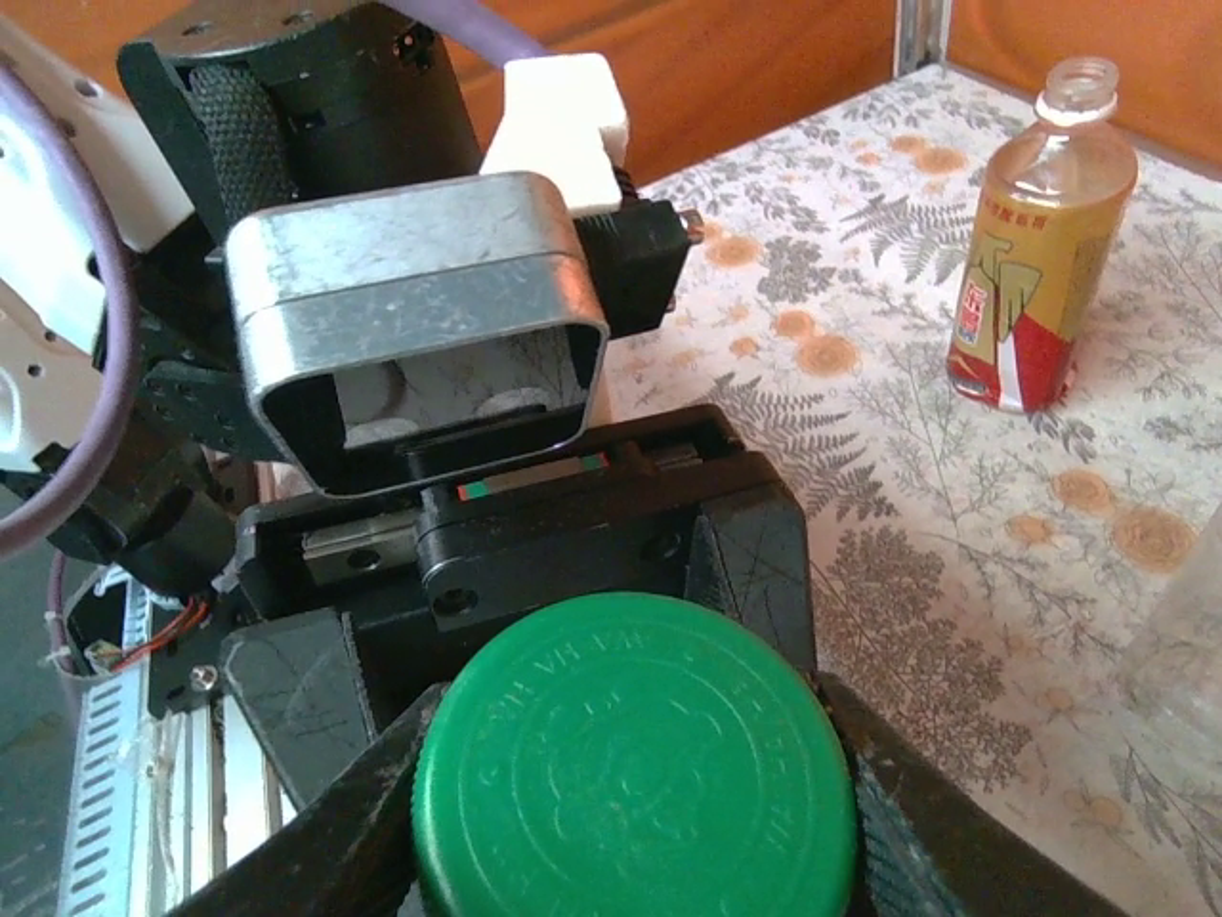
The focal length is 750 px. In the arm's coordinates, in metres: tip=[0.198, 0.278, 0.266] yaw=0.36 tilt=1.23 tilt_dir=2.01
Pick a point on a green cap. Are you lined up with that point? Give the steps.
Green cap: at (631, 759)
Where the gripper would land, going straight down: (629, 714)
Offset right in the image ≈ 0.005 m
Offset up in the image ≈ -0.017 m
Image right, in the arm's axes = (cos(yaw), sin(yaw)) = (cos(0.36), sin(0.36)) = (0.936, 0.352)
Image up, in the arm's axes = (-sin(yaw), cos(yaw)) = (-0.352, 0.936)
Move = offset right × image right + offset up × image up = 0.005 × (0.936, 0.352) + (-0.017) × (-0.352, 0.936) = (0.011, -0.014) m
New position = tip + move = (0.198, 0.278) + (0.011, -0.014) = (0.209, 0.264) m
Length of the move = √(0.011² + (-0.014)²) = 0.018 m
Lined up (within 0.02 m)? 0.018 < 0.02, so yes
